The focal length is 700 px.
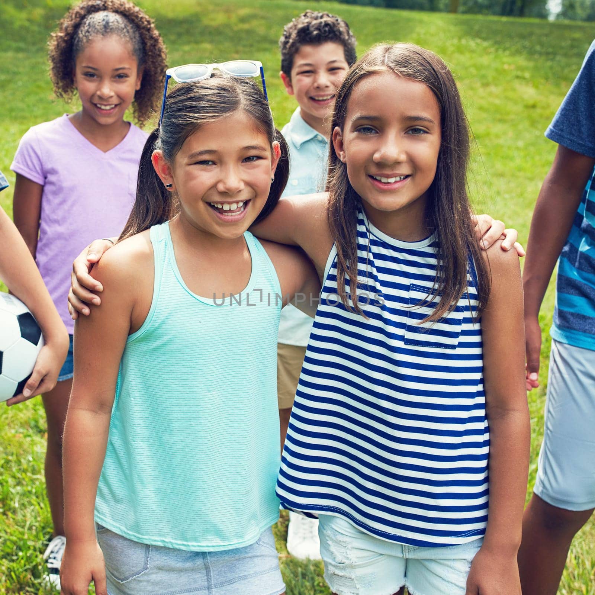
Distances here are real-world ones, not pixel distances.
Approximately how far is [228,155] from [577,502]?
1.59 metres

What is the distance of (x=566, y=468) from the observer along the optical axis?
2311mm

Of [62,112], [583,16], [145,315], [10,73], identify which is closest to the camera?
[145,315]

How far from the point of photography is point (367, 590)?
6.46 ft

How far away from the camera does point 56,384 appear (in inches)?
110

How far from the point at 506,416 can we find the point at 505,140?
9971 mm

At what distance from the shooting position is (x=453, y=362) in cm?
187

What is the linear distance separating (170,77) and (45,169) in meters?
1.17

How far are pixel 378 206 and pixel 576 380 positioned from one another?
3.14ft

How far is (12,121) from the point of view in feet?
32.1

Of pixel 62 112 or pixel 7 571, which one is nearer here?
pixel 7 571

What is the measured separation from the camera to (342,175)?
79.4 inches

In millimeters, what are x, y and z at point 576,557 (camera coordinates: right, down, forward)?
(1189, 1110, 2994)

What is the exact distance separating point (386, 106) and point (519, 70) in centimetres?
1397

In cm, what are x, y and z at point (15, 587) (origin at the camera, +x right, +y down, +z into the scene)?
(-112, 115, 279)

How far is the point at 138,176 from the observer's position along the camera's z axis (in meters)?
2.14

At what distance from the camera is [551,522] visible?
2.38 metres

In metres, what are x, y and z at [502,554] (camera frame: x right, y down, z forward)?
(0.55, 0.68, 1.87)

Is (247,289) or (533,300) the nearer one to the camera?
(247,289)

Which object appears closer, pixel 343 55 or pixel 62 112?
pixel 343 55

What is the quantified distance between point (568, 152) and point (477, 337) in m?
0.84

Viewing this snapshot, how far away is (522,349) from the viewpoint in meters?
1.89

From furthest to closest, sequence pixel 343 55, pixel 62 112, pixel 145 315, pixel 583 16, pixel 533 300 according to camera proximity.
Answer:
1. pixel 583 16
2. pixel 62 112
3. pixel 343 55
4. pixel 533 300
5. pixel 145 315
